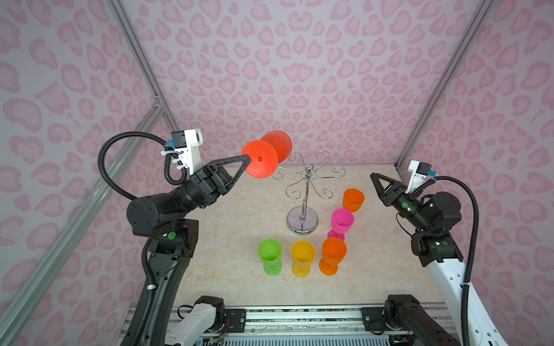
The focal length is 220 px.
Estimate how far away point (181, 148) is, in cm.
40.1
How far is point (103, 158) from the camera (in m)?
0.394
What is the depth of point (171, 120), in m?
1.010
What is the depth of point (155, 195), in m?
0.378
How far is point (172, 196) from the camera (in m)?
0.403
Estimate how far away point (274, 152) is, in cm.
40.8
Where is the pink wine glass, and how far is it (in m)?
(342, 220), 0.876 m
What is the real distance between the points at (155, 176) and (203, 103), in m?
0.386
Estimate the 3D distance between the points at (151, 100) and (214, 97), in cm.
25.3
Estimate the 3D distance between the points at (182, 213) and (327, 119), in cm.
83.0
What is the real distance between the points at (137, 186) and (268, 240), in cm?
54.5
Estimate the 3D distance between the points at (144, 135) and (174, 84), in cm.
62.3
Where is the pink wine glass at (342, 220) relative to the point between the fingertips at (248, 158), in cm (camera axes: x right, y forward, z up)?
30.5, 44.8, -20.0
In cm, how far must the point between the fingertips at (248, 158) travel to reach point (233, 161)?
3.0
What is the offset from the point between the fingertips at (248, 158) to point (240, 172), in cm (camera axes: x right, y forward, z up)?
-1.6, -0.1, -2.8
